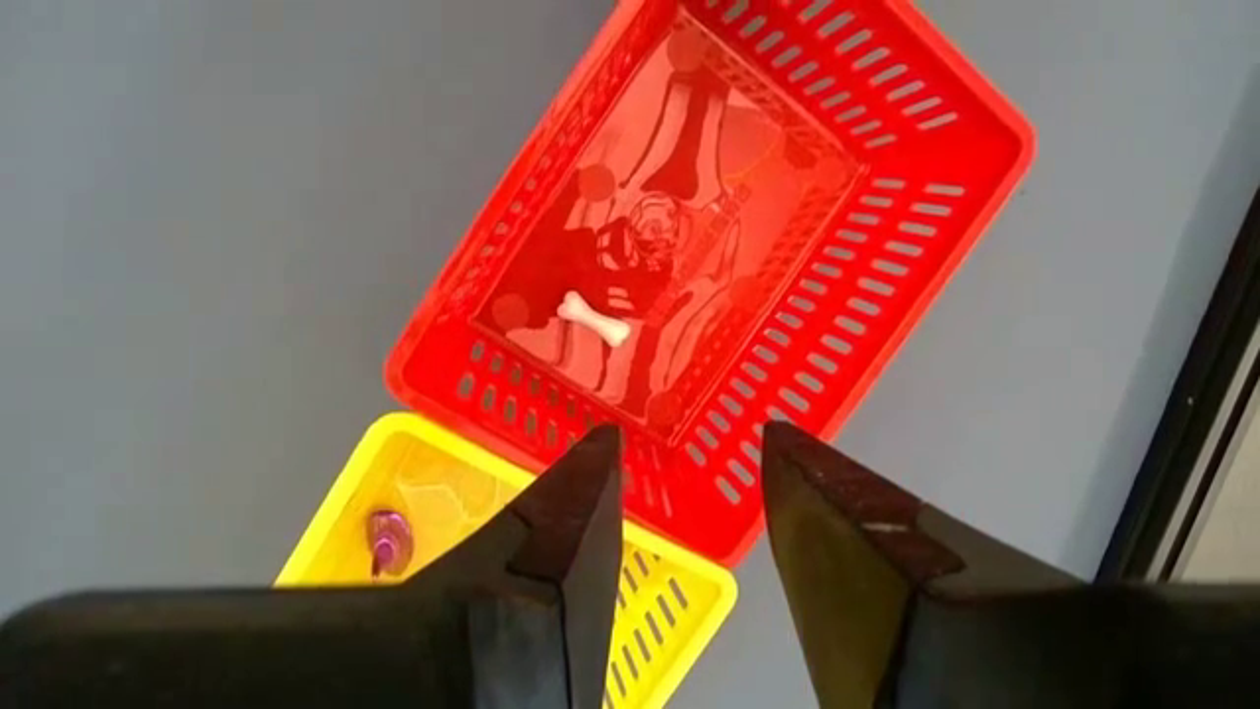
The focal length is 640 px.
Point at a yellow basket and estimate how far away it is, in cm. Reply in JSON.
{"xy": [443, 497], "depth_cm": 21.9}
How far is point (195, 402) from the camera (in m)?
0.199
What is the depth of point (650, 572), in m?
0.218
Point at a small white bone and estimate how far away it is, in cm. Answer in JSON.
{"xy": [593, 322], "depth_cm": 21.2}
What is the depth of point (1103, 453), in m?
0.276
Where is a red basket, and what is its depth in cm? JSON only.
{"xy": [719, 257], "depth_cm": 22.0}
